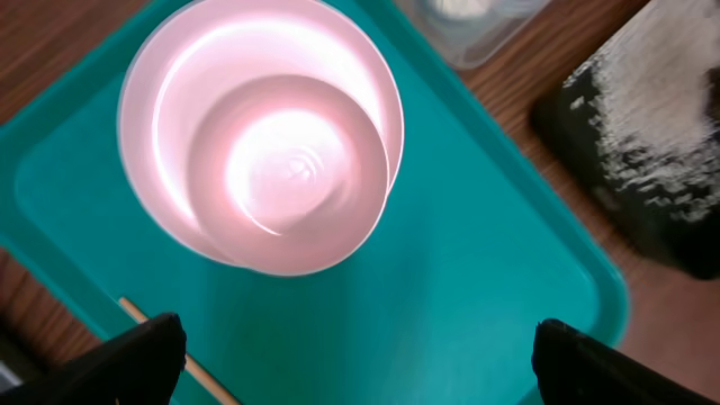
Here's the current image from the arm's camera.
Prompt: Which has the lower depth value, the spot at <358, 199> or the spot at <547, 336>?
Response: The spot at <547, 336> is the nearer one.

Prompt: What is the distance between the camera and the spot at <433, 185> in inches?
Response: It's 10.9 inches away.

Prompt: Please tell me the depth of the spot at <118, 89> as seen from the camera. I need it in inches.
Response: About 9.9 inches from the camera.

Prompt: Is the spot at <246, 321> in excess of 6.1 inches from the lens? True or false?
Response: true

